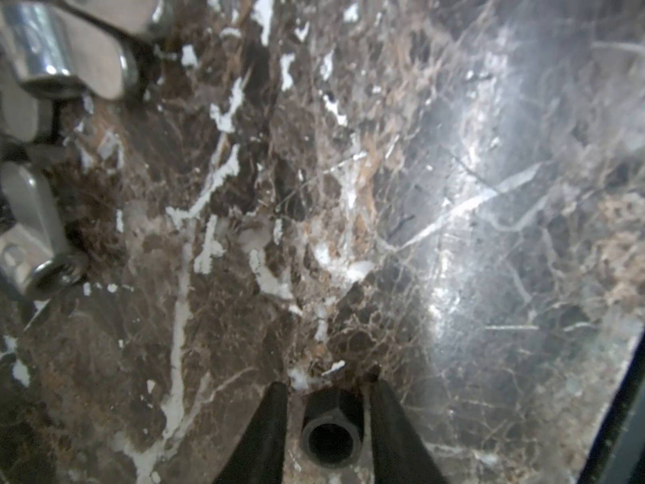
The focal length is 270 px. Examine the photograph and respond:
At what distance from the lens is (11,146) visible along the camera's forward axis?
3.64 inches

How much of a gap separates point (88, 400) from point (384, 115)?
15.2cm

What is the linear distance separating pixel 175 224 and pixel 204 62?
4.8 centimetres

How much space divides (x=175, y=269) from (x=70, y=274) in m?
0.036

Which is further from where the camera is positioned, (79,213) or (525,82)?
(79,213)

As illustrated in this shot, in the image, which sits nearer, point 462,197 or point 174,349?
point 462,197

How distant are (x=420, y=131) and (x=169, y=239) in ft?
0.288

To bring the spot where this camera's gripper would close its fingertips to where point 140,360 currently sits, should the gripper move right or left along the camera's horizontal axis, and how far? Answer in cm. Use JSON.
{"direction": "left", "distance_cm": 7.1}

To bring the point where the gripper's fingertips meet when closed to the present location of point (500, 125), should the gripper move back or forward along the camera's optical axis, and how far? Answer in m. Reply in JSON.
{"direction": "back", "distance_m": 0.019}

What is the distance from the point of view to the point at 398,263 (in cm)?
8.7

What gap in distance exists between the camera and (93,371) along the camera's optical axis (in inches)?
4.34

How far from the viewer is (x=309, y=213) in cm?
8.7

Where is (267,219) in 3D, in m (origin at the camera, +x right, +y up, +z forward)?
(-0.018, 0.007, 0.089)

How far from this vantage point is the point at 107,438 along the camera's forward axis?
11.6 centimetres

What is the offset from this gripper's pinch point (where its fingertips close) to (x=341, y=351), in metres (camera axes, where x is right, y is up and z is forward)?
(0.005, 0.015, 0.001)

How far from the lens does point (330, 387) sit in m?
0.098

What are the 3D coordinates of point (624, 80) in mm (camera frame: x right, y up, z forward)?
(80, 40, 70)

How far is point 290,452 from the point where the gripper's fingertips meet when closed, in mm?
32

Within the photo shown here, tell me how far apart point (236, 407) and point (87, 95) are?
0.368 ft

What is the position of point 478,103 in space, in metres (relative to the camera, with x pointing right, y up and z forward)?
(0.044, 0.036, 0.075)

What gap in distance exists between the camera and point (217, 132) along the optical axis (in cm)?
8.6

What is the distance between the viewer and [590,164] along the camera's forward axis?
0.074 metres

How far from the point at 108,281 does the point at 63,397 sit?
5.6 cm

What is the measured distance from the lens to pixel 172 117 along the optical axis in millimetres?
86

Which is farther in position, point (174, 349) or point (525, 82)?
point (174, 349)
